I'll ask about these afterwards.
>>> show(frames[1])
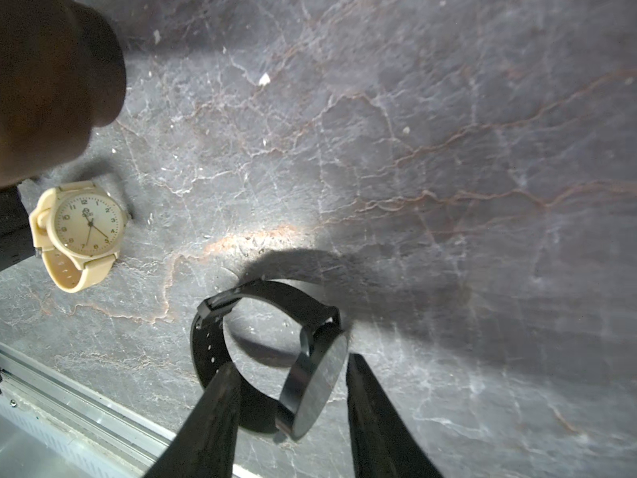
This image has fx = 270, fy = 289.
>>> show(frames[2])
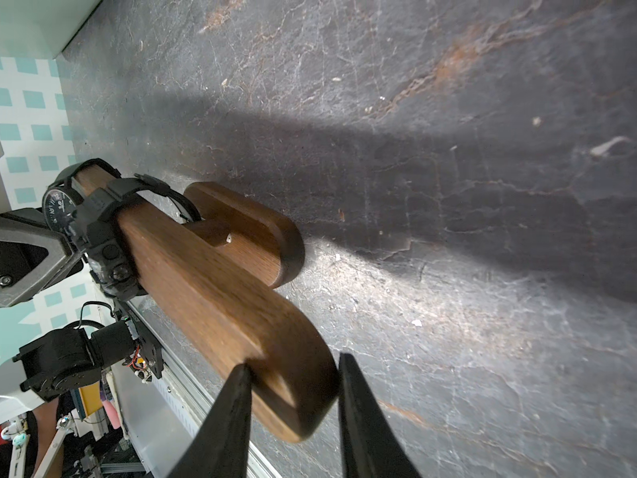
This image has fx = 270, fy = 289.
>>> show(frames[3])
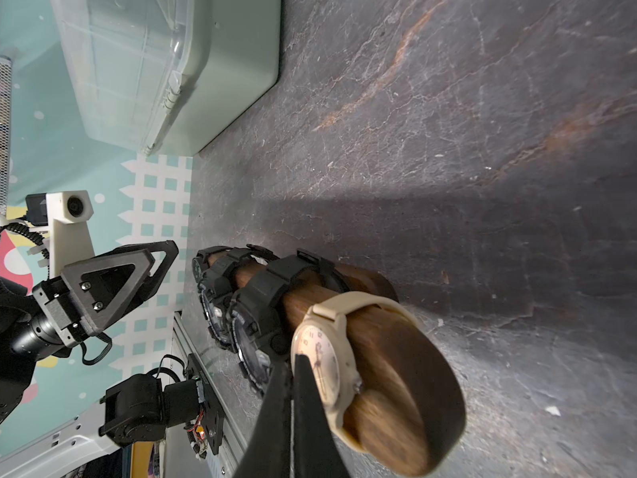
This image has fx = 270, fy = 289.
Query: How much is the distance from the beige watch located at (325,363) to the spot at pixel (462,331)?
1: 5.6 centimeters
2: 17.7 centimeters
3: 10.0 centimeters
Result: 3
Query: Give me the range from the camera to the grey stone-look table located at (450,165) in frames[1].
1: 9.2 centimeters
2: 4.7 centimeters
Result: 1
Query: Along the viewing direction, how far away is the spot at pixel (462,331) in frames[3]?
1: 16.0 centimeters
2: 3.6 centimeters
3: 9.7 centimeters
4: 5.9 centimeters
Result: 1
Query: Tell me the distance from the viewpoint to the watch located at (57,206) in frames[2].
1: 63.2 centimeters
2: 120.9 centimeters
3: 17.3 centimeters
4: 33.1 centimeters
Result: 3
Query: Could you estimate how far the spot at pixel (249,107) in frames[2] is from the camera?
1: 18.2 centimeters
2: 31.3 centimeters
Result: 1
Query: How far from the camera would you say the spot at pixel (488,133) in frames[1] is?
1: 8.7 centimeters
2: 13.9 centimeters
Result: 1
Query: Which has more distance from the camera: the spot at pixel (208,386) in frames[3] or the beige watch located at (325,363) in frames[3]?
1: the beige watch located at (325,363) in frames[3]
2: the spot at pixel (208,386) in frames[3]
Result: 2
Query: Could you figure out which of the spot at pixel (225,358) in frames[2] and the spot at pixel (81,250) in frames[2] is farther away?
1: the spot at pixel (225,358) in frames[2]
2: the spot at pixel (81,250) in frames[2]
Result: 2
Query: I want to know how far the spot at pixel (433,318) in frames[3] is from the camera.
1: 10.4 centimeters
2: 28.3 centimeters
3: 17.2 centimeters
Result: 3
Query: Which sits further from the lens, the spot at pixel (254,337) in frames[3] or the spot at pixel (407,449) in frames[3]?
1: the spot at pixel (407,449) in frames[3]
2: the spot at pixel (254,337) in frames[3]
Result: 2
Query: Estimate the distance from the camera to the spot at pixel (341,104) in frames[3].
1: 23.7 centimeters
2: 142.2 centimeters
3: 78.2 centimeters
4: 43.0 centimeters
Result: 1
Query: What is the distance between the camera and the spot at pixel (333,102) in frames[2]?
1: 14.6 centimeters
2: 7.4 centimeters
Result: 1
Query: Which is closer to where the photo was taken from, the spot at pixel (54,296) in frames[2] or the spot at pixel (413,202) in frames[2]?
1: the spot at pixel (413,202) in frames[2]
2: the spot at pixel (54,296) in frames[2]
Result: 1
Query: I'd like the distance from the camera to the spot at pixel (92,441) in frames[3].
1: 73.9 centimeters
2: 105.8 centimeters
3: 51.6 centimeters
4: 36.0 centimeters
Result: 4
